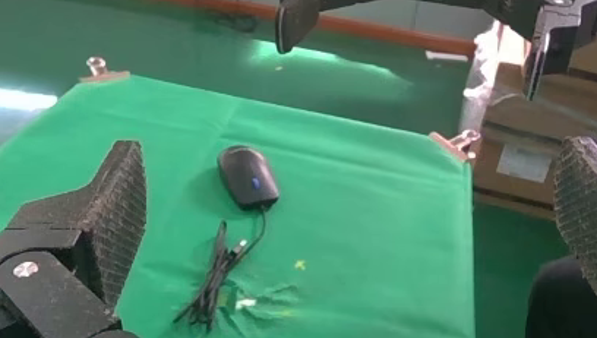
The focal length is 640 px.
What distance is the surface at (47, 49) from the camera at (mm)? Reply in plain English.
It's 2965 mm away.
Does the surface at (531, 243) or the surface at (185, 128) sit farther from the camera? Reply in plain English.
The surface at (531, 243), it's more distant.
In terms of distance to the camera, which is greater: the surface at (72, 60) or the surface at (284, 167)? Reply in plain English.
That would be the surface at (72, 60).
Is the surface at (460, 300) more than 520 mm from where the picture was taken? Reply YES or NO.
YES
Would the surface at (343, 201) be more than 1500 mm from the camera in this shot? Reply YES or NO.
NO
